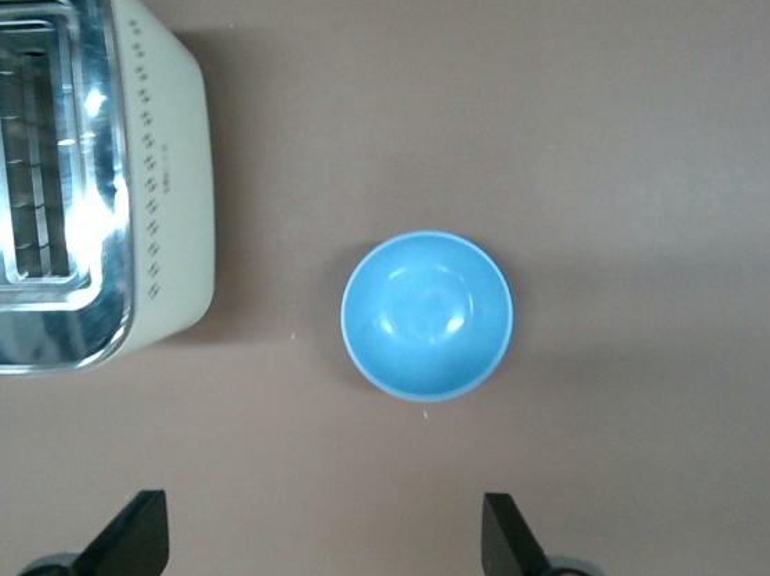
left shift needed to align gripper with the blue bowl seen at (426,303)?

No

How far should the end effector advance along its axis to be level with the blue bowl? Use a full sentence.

Projected onto the approach axis, the distance from the fingertips to the blue bowl comes to 0.300 meters.

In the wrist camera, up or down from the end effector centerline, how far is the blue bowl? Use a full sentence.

In the tool frame, the up-or-down offset from the tool line to the blue bowl is 0.052 meters up.

